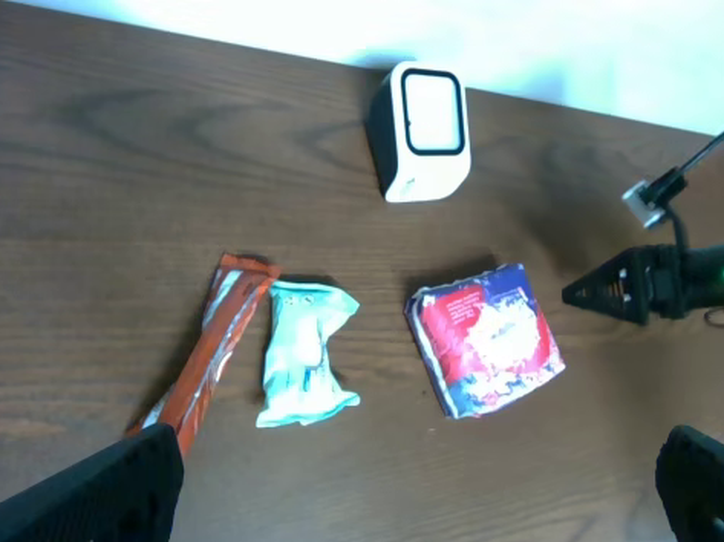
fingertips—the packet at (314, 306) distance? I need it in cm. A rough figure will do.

Looks like 34 centimetres.

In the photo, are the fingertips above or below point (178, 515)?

The fingertips appear above point (178, 515) in the photo.

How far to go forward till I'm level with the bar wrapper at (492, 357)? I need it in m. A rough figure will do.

0.31 metres ahead.

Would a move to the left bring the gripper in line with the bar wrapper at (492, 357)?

no

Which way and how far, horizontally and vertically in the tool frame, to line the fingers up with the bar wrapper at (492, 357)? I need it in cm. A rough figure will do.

It's 7 centimetres right and 20 centimetres down in the gripper's frame.

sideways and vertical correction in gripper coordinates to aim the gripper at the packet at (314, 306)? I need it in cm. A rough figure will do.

To center the packet at (314, 306) on the tool axis, the gripper moves 9 centimetres left and 14 centimetres down.

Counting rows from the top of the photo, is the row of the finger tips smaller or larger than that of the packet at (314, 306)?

The row number is larger for the finger tips.

